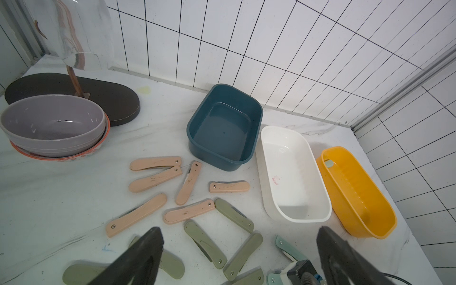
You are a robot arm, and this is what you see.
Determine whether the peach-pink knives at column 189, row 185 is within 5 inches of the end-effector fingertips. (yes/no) no
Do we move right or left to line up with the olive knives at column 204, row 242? left
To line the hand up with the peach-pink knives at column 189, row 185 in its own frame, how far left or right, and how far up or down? left: 3.9 inches / down: 5.6 inches
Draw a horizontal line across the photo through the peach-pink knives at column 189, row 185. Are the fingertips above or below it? below
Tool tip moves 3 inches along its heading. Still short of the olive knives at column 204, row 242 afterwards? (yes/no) yes
